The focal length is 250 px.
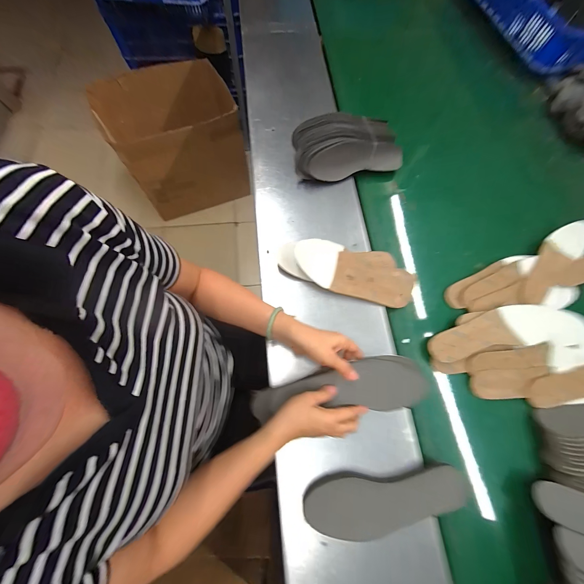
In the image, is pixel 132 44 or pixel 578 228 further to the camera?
pixel 132 44

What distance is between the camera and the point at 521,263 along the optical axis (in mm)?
559

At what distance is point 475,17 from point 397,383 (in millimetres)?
1447

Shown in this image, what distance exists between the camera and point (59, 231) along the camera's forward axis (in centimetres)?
19.8

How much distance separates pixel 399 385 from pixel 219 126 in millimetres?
1215

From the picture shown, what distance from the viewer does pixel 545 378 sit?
48.6 centimetres

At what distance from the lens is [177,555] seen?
30.6 centimetres

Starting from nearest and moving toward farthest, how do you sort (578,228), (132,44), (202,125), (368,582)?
(368,582) → (578,228) → (202,125) → (132,44)

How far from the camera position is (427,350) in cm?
50.3

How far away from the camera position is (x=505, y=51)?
0.870 meters

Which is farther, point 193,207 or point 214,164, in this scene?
point 193,207

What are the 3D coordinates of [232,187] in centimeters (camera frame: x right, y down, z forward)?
(-32.4, -56.6, 134.4)

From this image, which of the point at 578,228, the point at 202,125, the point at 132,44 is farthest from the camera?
the point at 132,44

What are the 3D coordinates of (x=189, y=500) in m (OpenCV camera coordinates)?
(-0.133, 0.271, 0.322)

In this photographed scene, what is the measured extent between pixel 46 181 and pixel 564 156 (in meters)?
1.131

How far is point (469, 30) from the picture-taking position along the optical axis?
1.008 m

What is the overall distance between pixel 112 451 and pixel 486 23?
160.8cm

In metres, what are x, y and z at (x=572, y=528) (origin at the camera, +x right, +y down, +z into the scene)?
(0.429, 0.363, 0.379)

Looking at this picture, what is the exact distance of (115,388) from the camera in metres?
0.216

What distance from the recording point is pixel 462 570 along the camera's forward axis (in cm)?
38.6

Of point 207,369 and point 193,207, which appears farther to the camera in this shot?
point 193,207

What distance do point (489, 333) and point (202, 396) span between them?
0.552 metres

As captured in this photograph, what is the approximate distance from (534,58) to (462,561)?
1359mm
